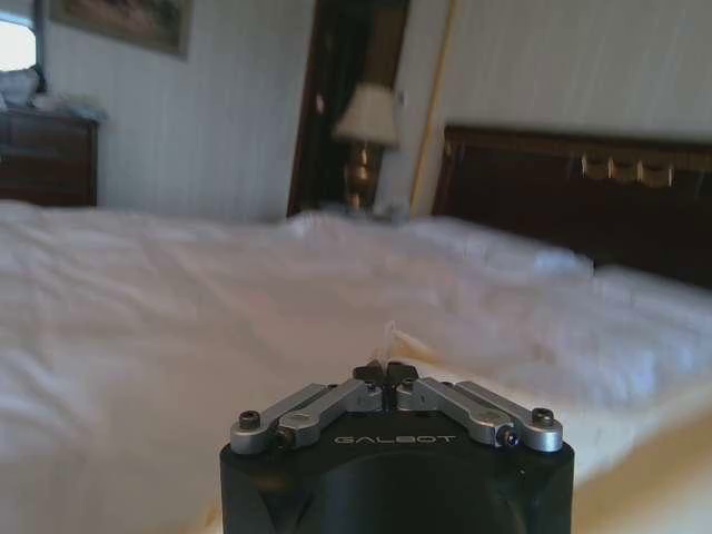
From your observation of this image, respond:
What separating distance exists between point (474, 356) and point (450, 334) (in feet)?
0.305

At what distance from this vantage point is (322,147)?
3.808 metres

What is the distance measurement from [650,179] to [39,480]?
1.982 meters

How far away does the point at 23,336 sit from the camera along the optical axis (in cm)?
58.8

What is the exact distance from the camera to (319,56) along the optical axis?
362.0 cm

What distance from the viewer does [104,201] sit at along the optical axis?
311.1cm

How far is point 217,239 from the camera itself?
4.507 ft

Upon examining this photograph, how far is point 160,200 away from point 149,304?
2.874 m

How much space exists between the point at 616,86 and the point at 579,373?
153.7cm

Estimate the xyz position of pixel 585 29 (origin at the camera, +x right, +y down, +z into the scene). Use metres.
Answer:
(0.993, -1.058, 1.896)

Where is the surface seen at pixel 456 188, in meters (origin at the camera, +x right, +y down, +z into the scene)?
(0.542, -0.460, 2.411)

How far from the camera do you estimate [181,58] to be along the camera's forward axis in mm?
3137

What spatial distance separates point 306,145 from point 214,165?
2.613 ft

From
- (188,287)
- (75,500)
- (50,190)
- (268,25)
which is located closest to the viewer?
(75,500)

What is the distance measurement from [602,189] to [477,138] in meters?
0.702

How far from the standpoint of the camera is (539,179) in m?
2.033

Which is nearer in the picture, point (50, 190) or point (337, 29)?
point (50, 190)

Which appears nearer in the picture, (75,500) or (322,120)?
(75,500)

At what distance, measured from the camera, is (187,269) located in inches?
39.70

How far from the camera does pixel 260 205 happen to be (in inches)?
151.24

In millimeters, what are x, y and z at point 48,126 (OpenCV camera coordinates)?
(-1718, -810, 2411)

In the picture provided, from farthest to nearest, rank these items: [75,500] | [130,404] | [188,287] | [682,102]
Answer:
[682,102] → [188,287] → [130,404] → [75,500]

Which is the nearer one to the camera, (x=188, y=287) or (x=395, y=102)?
(x=188, y=287)
